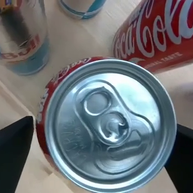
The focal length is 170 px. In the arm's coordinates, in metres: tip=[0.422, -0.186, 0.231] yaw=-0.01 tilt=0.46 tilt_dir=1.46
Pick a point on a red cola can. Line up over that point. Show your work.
Red cola can: at (109, 123)
Where the gripper would land: (95, 125)
Offset right in the image ~ 0.000 m
Offset up in the image ~ 0.003 m
Image right, in the arm's axes = (cos(yaw), sin(yaw)) = (cos(-0.01), sin(-0.01)) = (1.000, -0.010)
Image up, in the arm's axes = (-sin(yaw), cos(yaw)) = (0.010, 1.000)
Move = offset right * image right + offset up * image up = 0.000 * (1.000, -0.010) + 0.003 * (0.010, 1.000) = (0.000, 0.003) m
Goal = tip + move = (0.422, -0.186) + (0.000, 0.003) = (0.422, -0.183) m
Length of the move = sqrt(0.000**2 + 0.003**2) = 0.003 m
Lined up before the move (within 0.02 m)? 0.003 < 0.02, so yes
